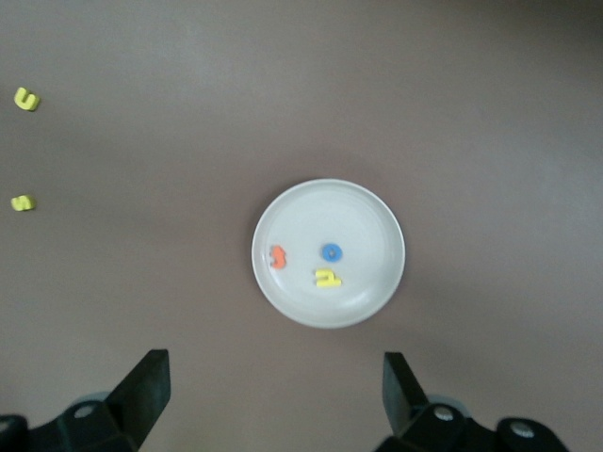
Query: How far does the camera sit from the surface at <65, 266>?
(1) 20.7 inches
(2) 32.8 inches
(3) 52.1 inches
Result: 1
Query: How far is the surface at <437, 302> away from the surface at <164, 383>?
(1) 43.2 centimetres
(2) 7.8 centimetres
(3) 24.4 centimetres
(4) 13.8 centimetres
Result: 1
